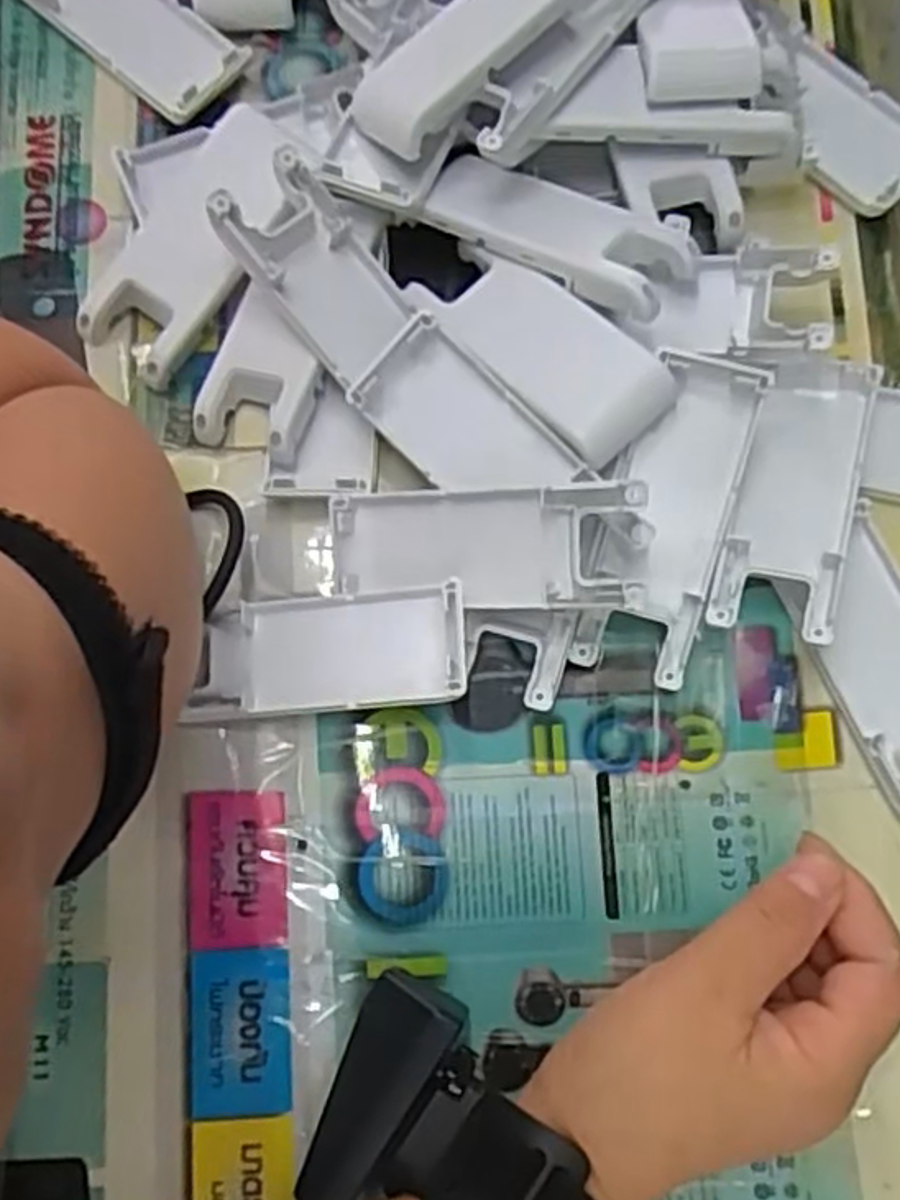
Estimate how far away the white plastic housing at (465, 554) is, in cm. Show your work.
Edges: (334, 556), (633, 546)
Actual span ~ 9.7 cm
Span in the image = sqrt((633 - 334)**2 + (556 - 546)**2) = 299 px
Focal length ~ 1010 px
Depth = focal length * actual span / span in the image = 1010 * 9.7 / 299 = 32.8 cm
